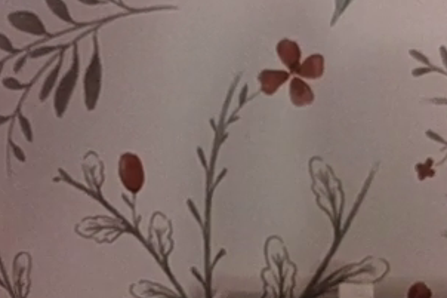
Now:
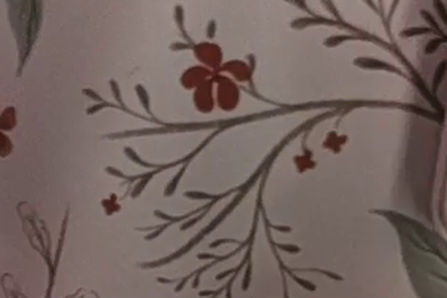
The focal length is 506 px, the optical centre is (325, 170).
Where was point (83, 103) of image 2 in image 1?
[410, 64]
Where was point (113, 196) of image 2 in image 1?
[429, 161]
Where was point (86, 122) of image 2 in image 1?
[411, 83]
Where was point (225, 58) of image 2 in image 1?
out of view
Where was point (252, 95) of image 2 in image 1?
out of view
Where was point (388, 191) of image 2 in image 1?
out of view
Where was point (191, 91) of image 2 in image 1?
out of view
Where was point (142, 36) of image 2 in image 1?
out of view
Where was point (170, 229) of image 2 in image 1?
out of view
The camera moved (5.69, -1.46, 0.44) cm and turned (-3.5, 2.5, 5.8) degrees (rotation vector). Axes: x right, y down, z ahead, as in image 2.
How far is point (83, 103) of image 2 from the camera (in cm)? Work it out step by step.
In image 1: (410, 64)
Lens distortion: too large to triangulate
Depth by eye ≈ 9.1 cm
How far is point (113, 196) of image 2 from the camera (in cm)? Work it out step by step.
In image 1: (429, 161)
Lens distortion: too large to triangulate
Depth by eye ≈ 9.3 cm
